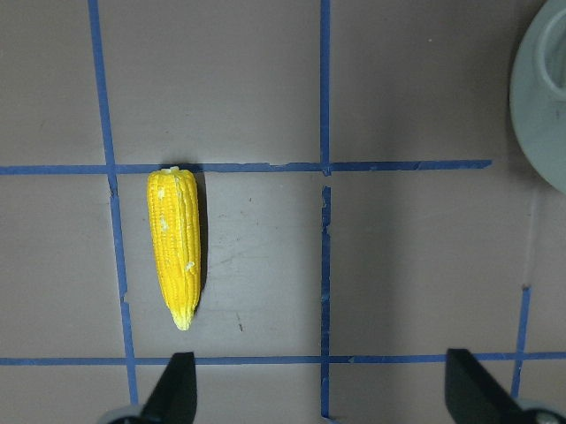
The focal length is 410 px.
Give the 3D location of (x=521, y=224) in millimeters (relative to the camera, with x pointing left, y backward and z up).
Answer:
(-269, -469, -16)

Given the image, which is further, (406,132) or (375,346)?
(375,346)

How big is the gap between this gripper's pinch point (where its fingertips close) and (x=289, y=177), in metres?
0.313

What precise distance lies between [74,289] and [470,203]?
1.557 feet

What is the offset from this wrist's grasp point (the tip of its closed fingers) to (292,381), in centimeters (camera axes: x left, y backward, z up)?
(0.5, -35.5, -15.6)

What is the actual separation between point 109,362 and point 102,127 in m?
0.289

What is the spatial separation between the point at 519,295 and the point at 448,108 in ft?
0.790

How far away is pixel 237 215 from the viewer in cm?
46.9

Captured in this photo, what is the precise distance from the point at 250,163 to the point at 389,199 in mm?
162

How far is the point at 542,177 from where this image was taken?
41.7cm

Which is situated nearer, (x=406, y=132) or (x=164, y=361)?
(x=406, y=132)

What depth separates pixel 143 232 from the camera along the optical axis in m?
0.474

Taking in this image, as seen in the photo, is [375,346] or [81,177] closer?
[81,177]

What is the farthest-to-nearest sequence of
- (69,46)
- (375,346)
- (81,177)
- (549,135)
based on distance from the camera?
(375,346) → (81,177) → (69,46) → (549,135)

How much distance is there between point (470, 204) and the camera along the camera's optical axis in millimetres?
464

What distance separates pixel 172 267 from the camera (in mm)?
436

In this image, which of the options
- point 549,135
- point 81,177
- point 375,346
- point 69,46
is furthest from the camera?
point 375,346

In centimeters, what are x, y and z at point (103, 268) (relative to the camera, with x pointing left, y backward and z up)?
(21.6, -48.4, -6.9)

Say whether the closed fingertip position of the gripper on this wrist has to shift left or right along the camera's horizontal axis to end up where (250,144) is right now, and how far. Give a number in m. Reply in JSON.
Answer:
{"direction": "left", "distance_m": 0.052}

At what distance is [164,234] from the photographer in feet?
1.401

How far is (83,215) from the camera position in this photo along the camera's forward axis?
469 millimetres

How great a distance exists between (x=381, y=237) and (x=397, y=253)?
2.7 cm

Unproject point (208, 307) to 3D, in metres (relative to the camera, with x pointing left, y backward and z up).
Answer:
(0.095, -0.495, -0.117)

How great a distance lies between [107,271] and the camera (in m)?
0.484

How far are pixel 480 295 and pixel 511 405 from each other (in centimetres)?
41.6

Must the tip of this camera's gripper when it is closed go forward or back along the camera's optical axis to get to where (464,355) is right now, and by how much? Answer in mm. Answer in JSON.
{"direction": "back", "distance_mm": 24}

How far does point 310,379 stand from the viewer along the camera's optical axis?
1.689 ft
